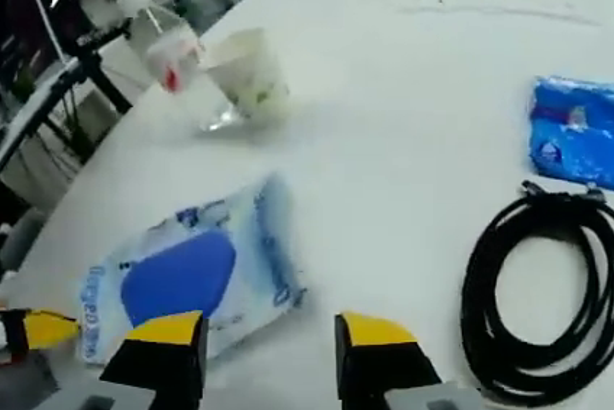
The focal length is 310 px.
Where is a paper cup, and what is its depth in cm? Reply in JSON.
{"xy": [241, 63], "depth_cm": 24.3}
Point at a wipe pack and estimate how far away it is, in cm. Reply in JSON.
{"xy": [217, 261], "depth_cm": 20.7}
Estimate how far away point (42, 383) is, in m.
0.20
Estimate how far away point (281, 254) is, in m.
0.17
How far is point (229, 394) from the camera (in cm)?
14.8
